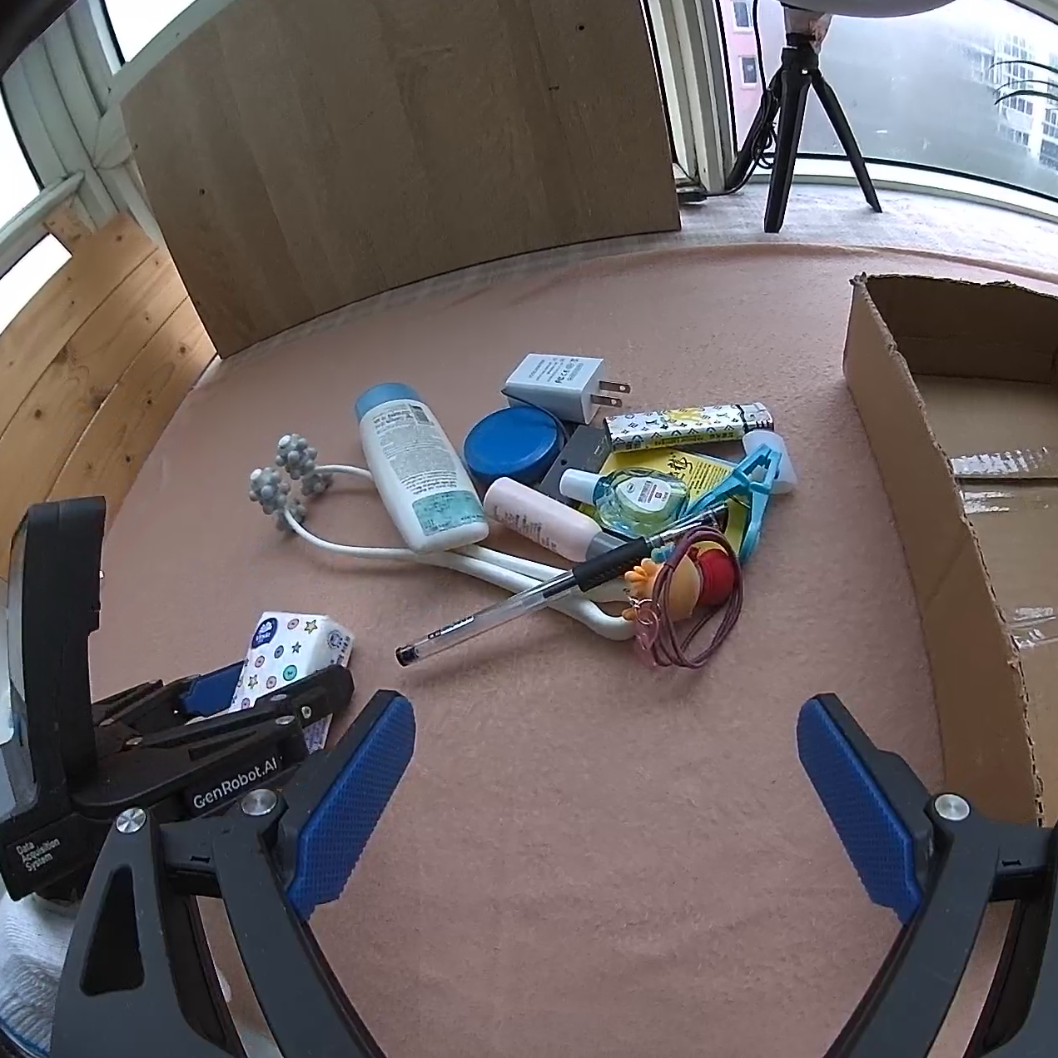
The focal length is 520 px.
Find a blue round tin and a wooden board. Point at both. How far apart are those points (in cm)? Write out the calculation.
Blue round tin: at (514, 448), depth ≈ 25.0 cm
Wooden board: at (402, 144), depth ≈ 31.7 cm
Difference in the image plane ≈ 33.3 cm
Depth difference = 31.7 − 25.0 = 6.7 cm
Straight-line distance = √(difference in the image plane² + depth difference²) = √(33.3² + 6.7²) = 34.0 cm
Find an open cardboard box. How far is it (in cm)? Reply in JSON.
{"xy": [876, 410], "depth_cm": 20.7}
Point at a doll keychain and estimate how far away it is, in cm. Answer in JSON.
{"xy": [689, 585], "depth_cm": 18.5}
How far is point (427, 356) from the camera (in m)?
0.34
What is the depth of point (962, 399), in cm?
22.7
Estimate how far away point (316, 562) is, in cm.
26.0
